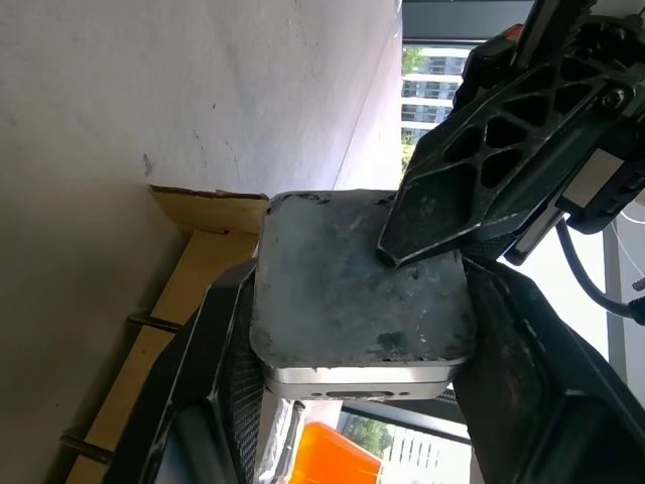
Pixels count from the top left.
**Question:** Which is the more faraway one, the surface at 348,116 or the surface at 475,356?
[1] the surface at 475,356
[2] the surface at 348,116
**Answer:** [2]

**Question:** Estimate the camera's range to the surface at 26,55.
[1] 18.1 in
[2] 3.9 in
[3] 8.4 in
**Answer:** [2]

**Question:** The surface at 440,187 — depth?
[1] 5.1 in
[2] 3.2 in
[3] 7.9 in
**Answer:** [2]

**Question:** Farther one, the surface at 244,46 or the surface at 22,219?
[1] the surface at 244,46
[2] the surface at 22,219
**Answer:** [1]

